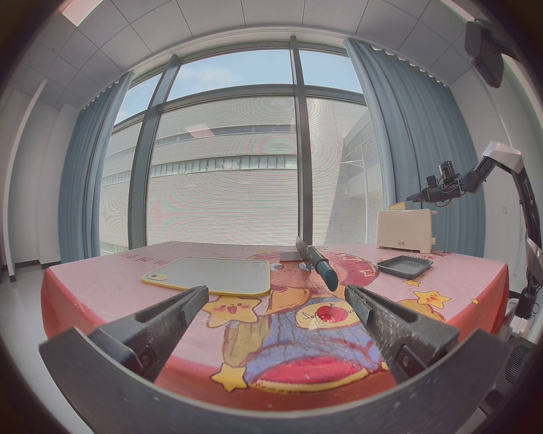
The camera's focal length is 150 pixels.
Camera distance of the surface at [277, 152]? ~994 millimetres
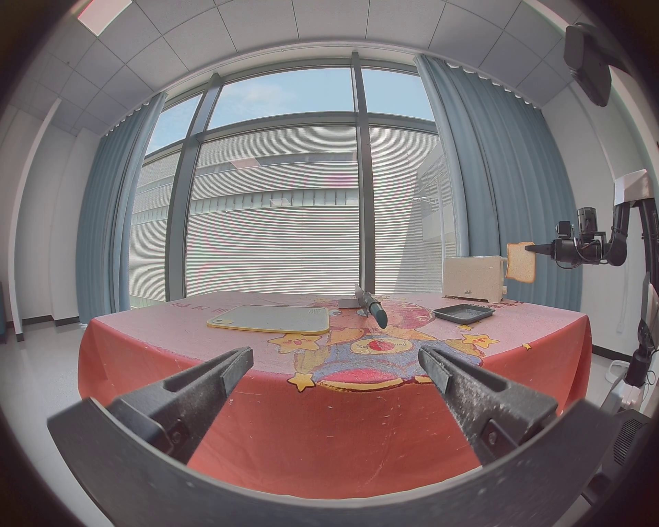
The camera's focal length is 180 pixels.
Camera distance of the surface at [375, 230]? ~1054 millimetres
